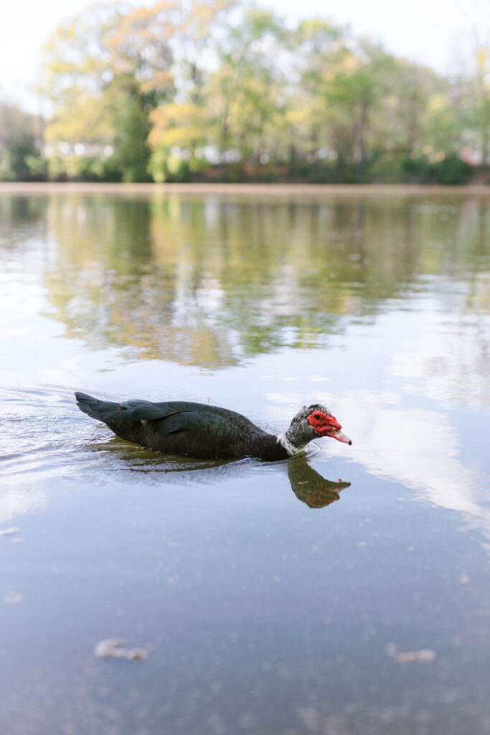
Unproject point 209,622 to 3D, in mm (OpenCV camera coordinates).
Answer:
(-144, 1042, 3330)

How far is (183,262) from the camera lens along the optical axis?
49.6ft

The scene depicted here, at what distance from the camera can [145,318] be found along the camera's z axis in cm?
967

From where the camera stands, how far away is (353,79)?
59.8 meters

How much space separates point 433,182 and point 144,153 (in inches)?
903

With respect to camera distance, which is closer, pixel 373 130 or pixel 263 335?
pixel 263 335

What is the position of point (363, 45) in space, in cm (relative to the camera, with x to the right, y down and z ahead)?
(972, -2641, 6688)

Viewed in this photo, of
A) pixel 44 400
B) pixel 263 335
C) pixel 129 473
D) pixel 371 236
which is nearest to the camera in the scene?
pixel 129 473

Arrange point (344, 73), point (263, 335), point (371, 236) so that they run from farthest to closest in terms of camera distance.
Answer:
point (344, 73), point (371, 236), point (263, 335)

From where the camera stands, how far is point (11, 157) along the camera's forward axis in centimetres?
7031

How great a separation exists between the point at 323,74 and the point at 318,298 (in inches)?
2236

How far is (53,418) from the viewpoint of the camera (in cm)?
582

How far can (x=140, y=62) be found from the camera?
66.1 metres

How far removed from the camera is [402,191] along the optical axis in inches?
2235

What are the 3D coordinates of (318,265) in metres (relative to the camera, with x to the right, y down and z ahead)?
(1.33, -1.86, 14.80)

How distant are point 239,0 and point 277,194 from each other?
1680 centimetres

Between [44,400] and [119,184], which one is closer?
[44,400]

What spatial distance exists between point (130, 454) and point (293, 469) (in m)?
1.06

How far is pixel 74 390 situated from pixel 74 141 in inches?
2483

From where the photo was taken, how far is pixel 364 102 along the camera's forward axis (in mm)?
63594

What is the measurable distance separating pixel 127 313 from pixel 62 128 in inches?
2262

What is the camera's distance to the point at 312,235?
20.6 metres

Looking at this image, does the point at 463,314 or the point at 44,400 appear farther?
the point at 463,314
